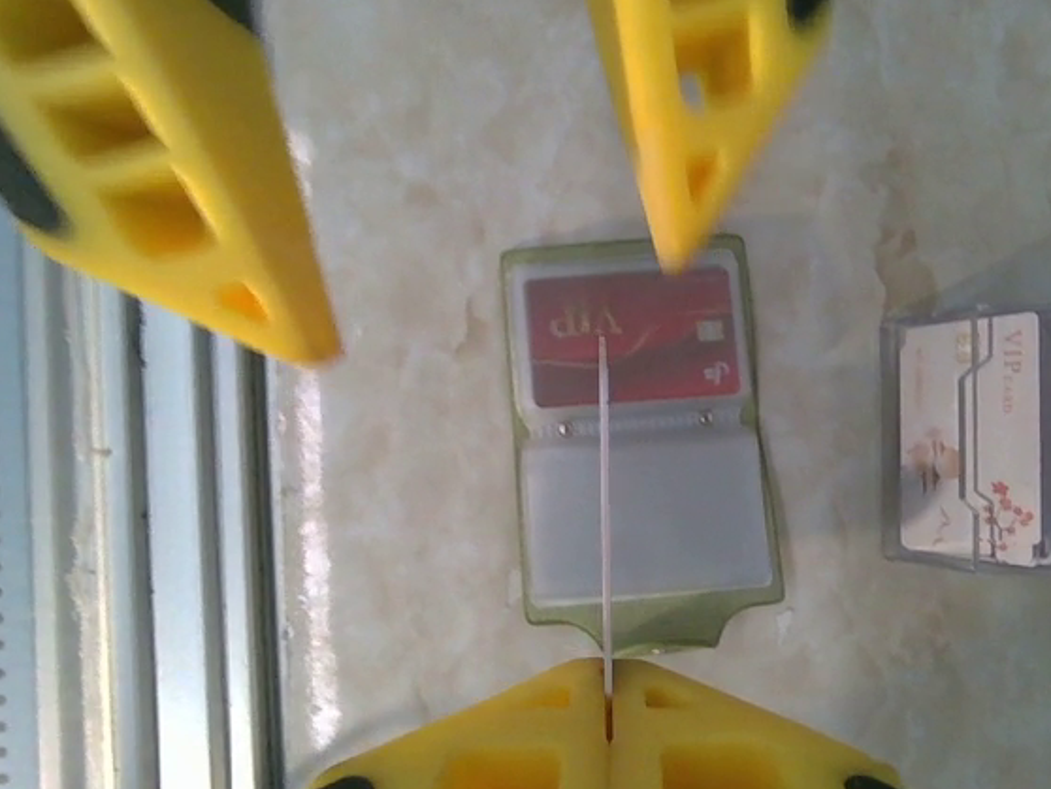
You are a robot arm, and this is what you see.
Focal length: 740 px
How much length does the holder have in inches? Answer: around 6.8 in
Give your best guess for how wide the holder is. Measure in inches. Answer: around 4.1 in
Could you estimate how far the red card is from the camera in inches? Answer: around 12.1 in
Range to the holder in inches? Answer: around 11.8 in
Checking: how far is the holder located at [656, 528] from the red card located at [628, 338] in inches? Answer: around 3.1 in
